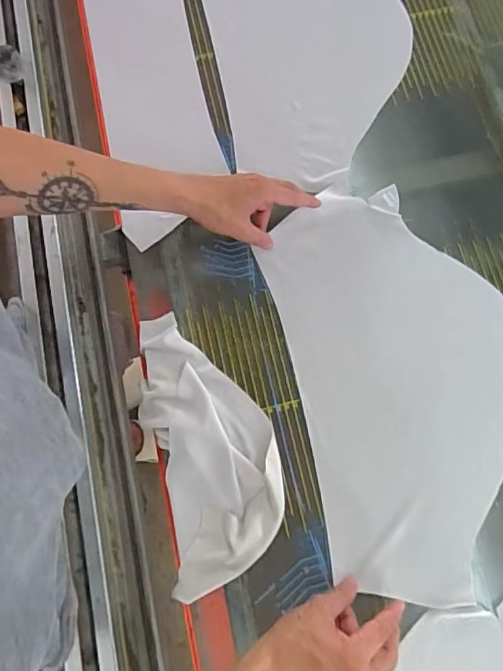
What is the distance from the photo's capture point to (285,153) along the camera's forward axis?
2.163 feet

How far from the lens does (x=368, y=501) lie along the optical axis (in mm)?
609

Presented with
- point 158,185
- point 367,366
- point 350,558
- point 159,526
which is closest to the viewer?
point 158,185

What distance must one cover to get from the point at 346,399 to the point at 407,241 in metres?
0.219

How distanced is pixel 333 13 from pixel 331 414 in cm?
55.1

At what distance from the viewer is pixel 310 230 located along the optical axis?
0.636m

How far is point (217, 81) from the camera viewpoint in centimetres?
69.8

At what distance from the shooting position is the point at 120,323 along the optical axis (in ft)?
3.073

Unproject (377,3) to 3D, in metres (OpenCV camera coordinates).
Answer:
(0.177, -0.470, 0.646)

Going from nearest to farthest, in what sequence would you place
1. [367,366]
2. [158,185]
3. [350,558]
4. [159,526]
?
[158,185], [350,558], [367,366], [159,526]

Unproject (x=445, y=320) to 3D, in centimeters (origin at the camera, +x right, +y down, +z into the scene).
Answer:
(24.8, -2.0, 62.6)

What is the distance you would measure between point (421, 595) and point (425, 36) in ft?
2.431

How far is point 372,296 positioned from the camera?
641mm

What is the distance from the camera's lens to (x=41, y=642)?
1.277 ft

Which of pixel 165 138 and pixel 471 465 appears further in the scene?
pixel 165 138

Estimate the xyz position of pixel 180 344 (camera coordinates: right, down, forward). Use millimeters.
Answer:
(-83, 8, 620)

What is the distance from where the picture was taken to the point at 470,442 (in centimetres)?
60.4

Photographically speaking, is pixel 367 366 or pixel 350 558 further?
pixel 367 366

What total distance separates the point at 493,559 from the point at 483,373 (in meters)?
0.206

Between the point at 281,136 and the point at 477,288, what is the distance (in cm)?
33.1

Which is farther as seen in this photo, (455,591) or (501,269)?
(501,269)

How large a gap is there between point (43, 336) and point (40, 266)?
0.089m

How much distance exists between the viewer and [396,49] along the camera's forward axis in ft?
2.172
